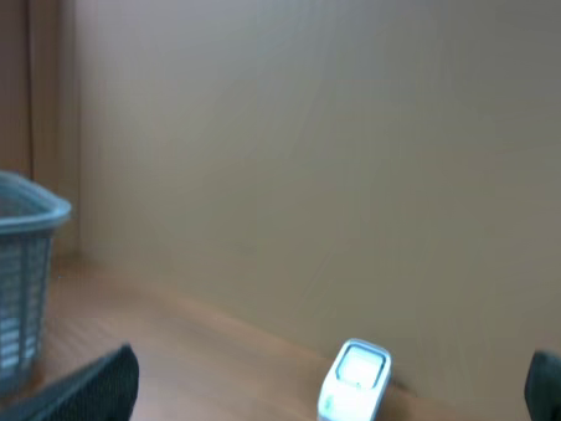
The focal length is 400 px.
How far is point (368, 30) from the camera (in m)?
0.661
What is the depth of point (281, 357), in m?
0.804
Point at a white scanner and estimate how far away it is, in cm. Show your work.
Location: (356, 379)
Opposite edges: (325, 379), (380, 399)
Apparent span = √((380 − 325)² + (399 − 379)²) = 59 px
Physical span ≈ 9.3 cm
Depth = focal length × physical span / apparent span = 400 × 9.3 / 59 = 63.1 cm
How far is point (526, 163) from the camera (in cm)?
60.1
